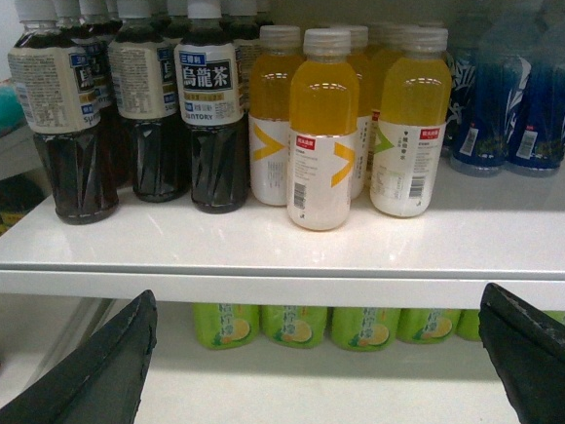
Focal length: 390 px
Of pixel 245,226 and pixel 532,158, is the latter farther from the camera?
(A) Yes
(B) No
Answer: A
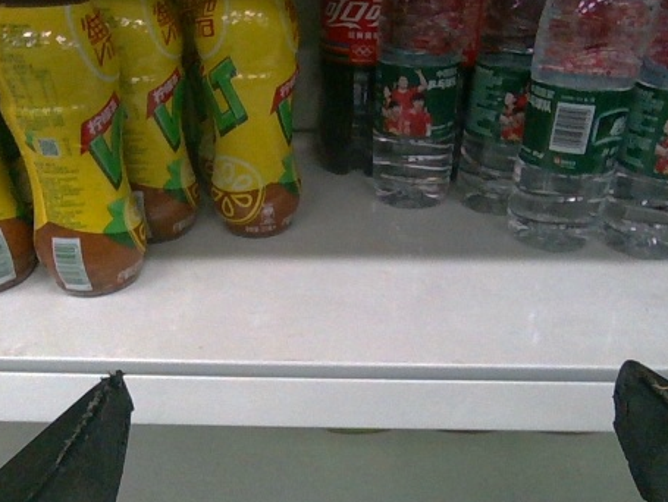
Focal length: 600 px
Of pixel 144,405 and pixel 520,77, is the latter farther from the camera?
(A) No
(B) Yes
Answer: B
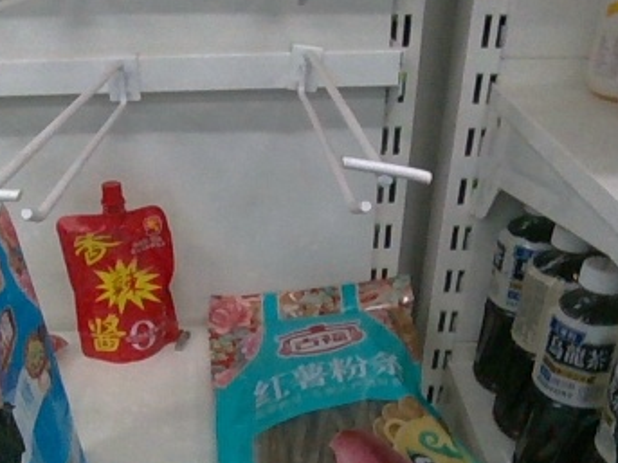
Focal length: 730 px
Of pixel 71,460 and pixel 527,283, is the latter farther from the camera?
(A) Yes
(B) No
Answer: A
